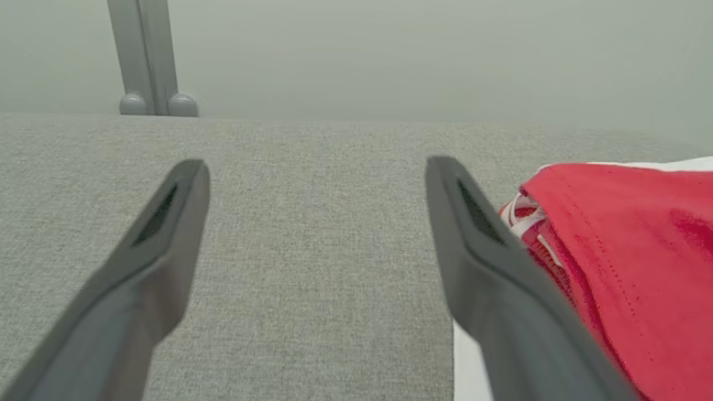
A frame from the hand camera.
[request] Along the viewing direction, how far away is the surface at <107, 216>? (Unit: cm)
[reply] 31.9
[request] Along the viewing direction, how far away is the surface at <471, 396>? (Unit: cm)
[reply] 24.9
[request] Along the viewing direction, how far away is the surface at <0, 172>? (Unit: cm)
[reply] 34.7
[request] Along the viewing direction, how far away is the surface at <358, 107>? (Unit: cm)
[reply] 76.4
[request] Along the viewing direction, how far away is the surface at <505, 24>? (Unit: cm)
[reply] 70.3
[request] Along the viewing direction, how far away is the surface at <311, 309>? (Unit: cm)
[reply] 28.0
